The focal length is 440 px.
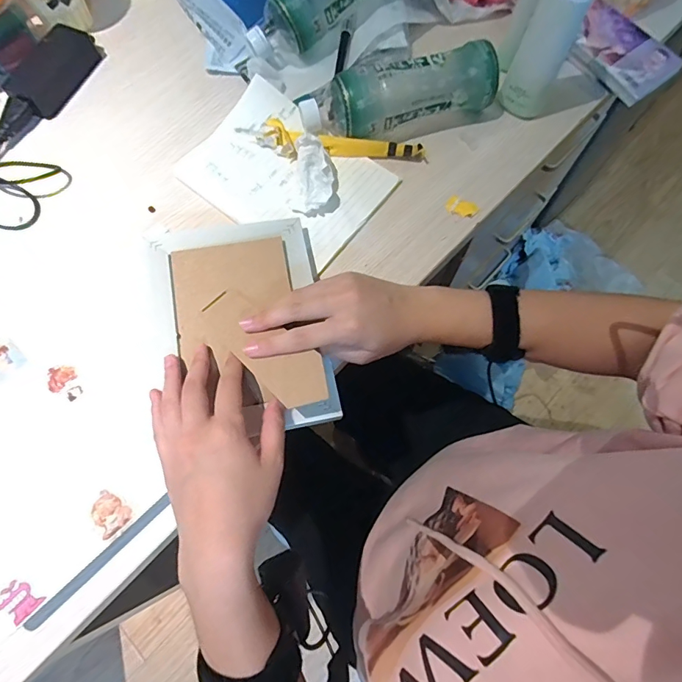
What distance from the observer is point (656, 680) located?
0.162 m

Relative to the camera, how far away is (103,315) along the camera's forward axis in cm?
39.8

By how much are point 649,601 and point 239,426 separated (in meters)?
0.240

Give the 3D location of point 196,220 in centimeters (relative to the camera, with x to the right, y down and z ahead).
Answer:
(-14.8, -12.4, 45.1)

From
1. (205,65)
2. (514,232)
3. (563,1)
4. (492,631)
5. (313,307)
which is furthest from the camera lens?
(514,232)

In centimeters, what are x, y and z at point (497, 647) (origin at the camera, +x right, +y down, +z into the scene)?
(7.3, 14.3, 20.5)

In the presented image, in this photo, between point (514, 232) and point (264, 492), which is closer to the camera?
point (264, 492)

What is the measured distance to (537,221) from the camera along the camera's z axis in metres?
1.155

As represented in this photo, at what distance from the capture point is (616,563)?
0.659 feet

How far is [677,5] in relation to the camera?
0.556 meters

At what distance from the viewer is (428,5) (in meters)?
0.542

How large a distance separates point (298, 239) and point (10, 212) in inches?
12.40

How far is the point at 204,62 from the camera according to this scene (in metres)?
0.530

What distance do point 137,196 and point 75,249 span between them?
8.4 cm

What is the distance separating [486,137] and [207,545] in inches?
18.98

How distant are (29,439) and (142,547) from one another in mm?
134

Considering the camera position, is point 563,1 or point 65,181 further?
point 65,181

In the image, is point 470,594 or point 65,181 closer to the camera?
point 470,594

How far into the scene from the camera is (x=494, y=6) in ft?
1.776

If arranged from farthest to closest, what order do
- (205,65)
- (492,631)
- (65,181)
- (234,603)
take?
(205,65) > (65,181) > (234,603) > (492,631)

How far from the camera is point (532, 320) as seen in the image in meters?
0.359

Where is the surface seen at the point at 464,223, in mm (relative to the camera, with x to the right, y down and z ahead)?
(127, -120, 449)

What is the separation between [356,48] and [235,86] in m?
0.148
